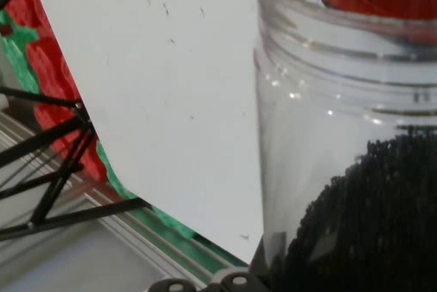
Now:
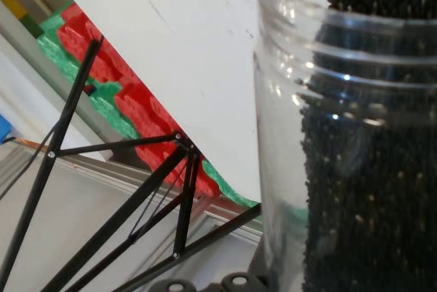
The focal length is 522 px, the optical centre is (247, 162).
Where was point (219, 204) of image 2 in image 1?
[100, 190]
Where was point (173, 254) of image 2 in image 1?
[28, 222]
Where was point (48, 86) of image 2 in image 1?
out of view
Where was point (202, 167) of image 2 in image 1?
[95, 147]
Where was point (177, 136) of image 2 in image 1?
[77, 105]
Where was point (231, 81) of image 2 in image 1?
[140, 57]
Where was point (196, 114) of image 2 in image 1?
[98, 84]
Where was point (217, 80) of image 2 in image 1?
[127, 52]
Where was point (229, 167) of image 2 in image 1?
[117, 151]
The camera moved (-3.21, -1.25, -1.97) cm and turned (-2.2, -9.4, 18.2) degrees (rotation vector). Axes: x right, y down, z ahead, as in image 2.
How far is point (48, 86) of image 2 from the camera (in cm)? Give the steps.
In image 1: out of view, so can't triangulate
Estimated depth ≈ 115.0 cm
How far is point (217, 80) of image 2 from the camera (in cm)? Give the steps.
In image 1: (127, 52)
Lens distortion: small
Without the rotation = (127, 52) rotated by (2.2, 9.4, -18.2) degrees = (182, 64)
Shift in x = 182 - 217 = -35 px
Pixels from centre = 182 - 247 = -65 px
Depth = (focal length × move right - pixels from centre × move ahead) / shift = (522 × (-3.21) - (-65) × (-1.97)) / (-35) = (-1675.62 - 128.05) / (-35) = -1803.67 / (-35) = 51.5 cm
